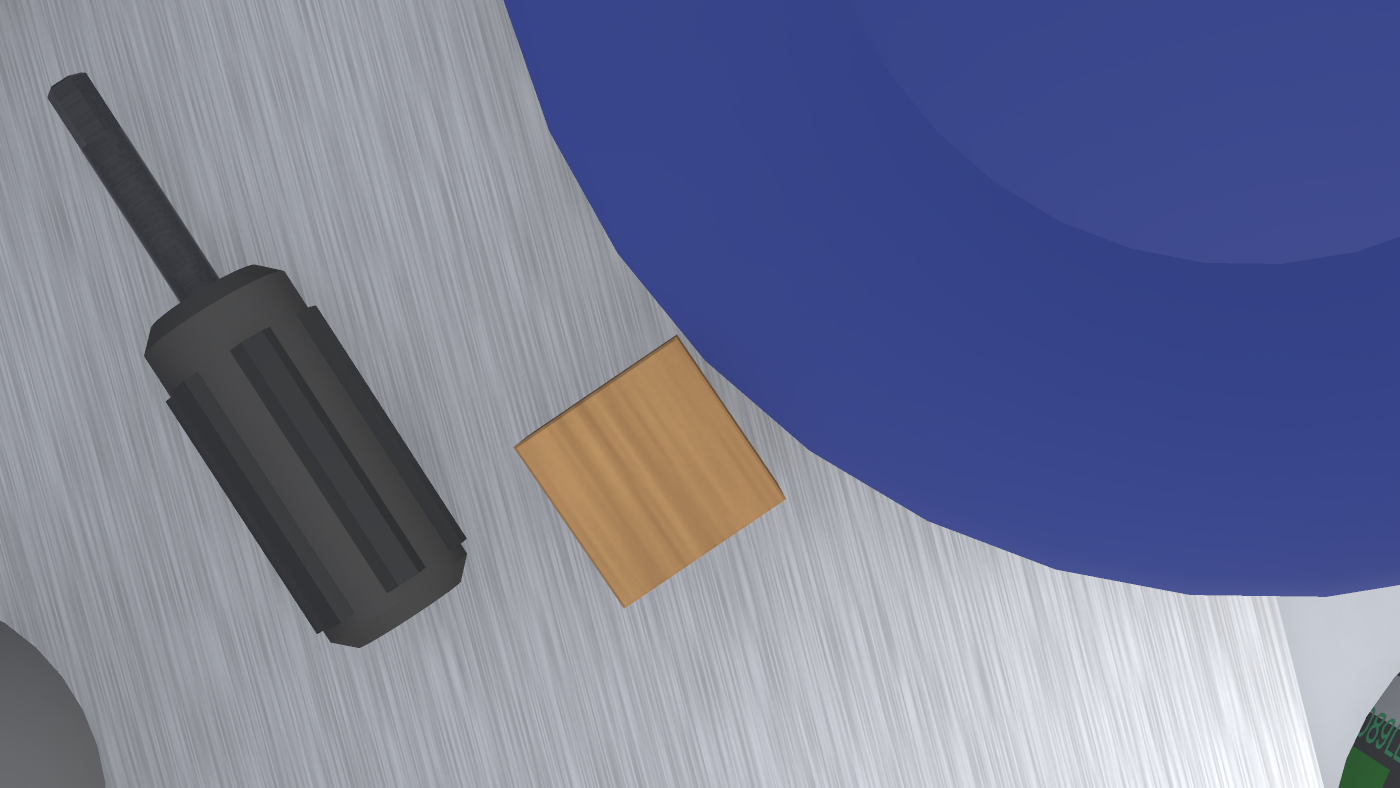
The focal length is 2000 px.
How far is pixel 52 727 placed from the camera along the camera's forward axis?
0.982 feet

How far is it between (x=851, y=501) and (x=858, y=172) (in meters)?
0.05

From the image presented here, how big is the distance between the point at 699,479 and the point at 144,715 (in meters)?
0.10

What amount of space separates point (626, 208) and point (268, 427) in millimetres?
61

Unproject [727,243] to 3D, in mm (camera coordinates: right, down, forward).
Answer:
(4, -22, 297)

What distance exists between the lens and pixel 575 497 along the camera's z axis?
0.934 ft

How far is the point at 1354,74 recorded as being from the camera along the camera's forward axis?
0.31 m

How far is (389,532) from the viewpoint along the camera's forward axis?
28.8 centimetres

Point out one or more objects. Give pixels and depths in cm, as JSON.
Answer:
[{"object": "screwdriver", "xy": [280, 415], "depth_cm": 28.7}]

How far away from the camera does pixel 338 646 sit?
0.31 m

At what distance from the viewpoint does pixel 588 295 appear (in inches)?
12.27

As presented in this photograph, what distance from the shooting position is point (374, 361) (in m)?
0.31

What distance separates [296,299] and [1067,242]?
117 millimetres

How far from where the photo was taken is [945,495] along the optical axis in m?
0.30

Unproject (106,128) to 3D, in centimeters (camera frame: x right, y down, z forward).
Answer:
(-8.8, -3.9, 29.5)
